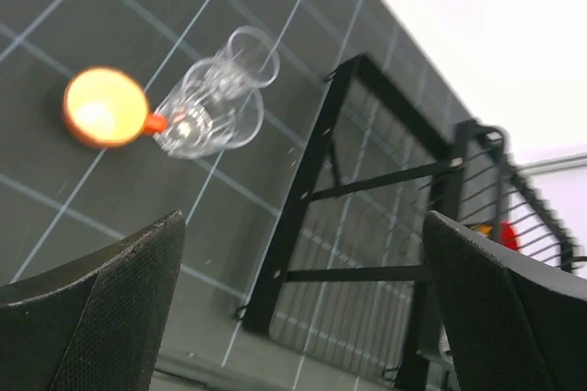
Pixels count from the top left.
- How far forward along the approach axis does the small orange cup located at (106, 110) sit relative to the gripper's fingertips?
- 16 cm
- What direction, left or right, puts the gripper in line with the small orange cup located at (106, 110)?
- left
